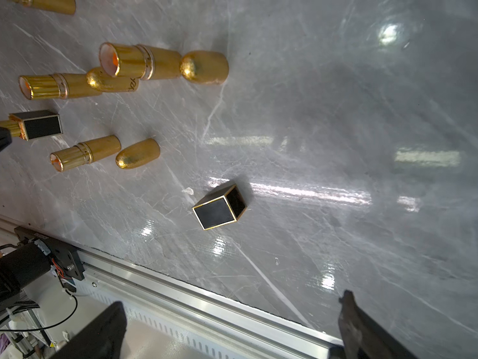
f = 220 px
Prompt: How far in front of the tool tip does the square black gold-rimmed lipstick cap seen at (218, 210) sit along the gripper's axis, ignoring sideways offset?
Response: Approximately 3.5 inches.

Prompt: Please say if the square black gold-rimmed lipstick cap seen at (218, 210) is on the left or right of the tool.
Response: Easy: left.

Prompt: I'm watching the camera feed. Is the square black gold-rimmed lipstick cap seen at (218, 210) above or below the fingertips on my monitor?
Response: In the 2D image, the square black gold-rimmed lipstick cap seen at (218, 210) is above the fingertips.

